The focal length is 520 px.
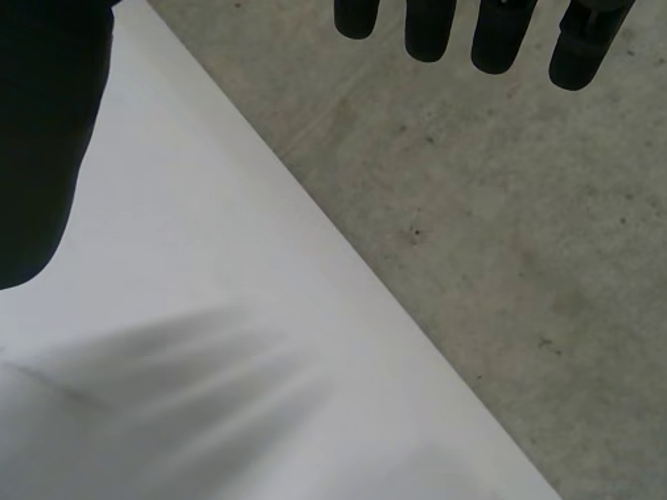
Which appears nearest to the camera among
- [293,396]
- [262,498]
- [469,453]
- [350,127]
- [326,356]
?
[262,498]

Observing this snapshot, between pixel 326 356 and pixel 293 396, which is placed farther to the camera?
pixel 326 356

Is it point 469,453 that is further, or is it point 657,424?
point 657,424

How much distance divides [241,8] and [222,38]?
0.165 ft

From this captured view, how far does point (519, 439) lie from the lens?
62.9cm

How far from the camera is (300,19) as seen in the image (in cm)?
71.3

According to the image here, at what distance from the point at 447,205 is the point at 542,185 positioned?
113 mm

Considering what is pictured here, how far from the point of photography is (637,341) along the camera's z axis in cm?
58.1

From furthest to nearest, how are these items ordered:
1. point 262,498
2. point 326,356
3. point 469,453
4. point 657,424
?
point 657,424 → point 469,453 → point 326,356 → point 262,498

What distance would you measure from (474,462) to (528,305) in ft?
0.717

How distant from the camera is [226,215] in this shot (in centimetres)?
44.4

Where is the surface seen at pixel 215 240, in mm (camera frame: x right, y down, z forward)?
(-89, -7, 396)

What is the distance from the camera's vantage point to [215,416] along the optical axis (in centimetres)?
26.2

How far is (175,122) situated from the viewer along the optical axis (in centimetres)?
51.1

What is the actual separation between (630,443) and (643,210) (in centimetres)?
26.4

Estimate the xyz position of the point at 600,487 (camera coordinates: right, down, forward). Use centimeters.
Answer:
(30.8, 27.5, 60.0)

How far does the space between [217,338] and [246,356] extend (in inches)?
0.88

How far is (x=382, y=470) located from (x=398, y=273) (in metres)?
0.356

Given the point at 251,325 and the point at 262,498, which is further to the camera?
the point at 251,325

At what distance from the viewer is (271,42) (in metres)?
0.730

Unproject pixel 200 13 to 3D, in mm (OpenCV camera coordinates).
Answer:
(-199, -353, 771)

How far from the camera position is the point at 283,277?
44.5 cm

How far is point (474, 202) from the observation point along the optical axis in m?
0.640
